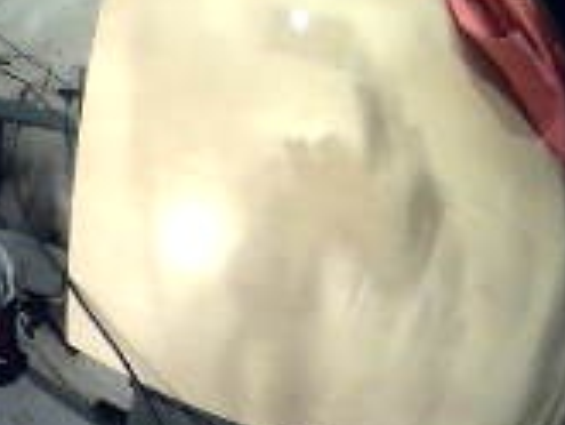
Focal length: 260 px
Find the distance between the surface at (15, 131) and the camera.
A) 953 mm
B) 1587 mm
A
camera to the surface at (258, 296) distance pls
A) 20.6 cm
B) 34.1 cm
A
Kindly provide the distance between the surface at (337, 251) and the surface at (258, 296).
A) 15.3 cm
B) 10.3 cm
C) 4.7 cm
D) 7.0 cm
D
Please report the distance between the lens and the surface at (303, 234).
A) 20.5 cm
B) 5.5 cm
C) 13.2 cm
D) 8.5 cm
A
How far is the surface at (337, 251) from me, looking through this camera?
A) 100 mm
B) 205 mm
B
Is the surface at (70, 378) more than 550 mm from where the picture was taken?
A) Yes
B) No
A
